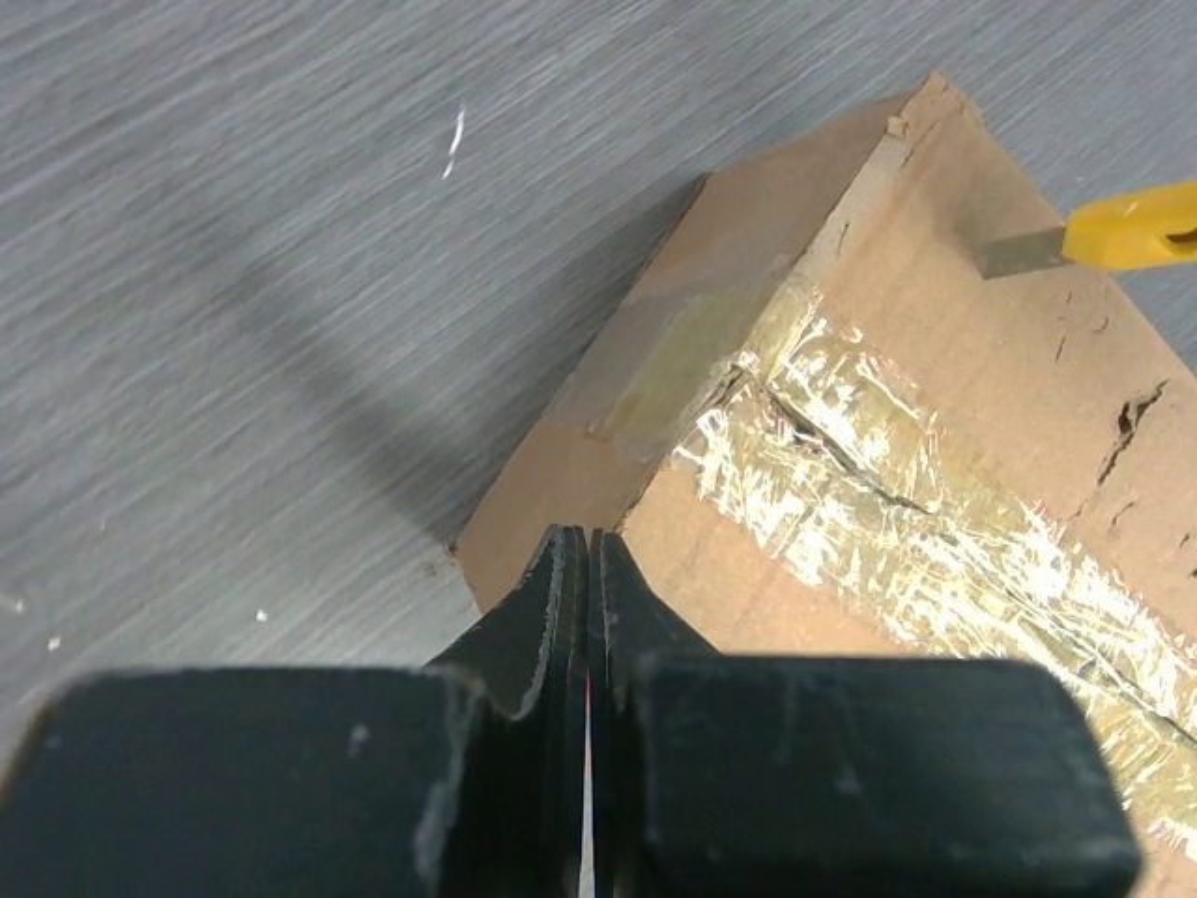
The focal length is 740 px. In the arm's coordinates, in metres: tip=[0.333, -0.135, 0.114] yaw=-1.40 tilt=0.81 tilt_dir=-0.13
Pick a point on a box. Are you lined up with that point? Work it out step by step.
Box: at (853, 448)
Spot straight below the gripper: (521, 494)
Error right in the picture ≈ 0.066 m
Error up in the picture ≈ 0.017 m
Picture right, in the arm's axes = (cos(yaw), sin(yaw)) = (cos(-1.40), sin(-1.40)) = (0.170, -0.985)
Picture up, in the arm's axes = (-sin(yaw), cos(yaw)) = (0.985, 0.170)
Move = error right * picture right + error up * picture up = 0.066 * (0.170, -0.985) + 0.017 * (0.985, 0.170) = (0.028, -0.062) m
Target = tip + move = (0.333, -0.135) + (0.028, -0.062) = (0.361, -0.197) m
Length of the move = sqrt(0.028^2 + (-0.062)^2) = 0.068 m
Lined up (within 0.02 m)? 0.068 >= 0.02, so no
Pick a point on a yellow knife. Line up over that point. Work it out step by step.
Yellow knife: at (1145, 229)
Spot straight below the gripper: (521, 494)
Error right in the picture ≈ 0.094 m
Error up in the picture ≈ 0.060 m
Picture right, in the arm's axes = (cos(yaw), sin(yaw)) = (cos(-1.40), sin(-1.40)) = (0.170, -0.985)
Picture up, in the arm's axes = (-sin(yaw), cos(yaw)) = (0.985, 0.170)
Move = error right * picture right + error up * picture up = 0.094 * (0.170, -0.985) + 0.060 * (0.985, 0.170) = (0.075, -0.082) m
Target = tip + move = (0.333, -0.135) + (0.075, -0.082) = (0.408, -0.217) m
Length of the move = sqrt(0.075^2 + (-0.082)^2) = 0.111 m
Lined up already (within 0.02 m)? 0.111 >= 0.02, so no
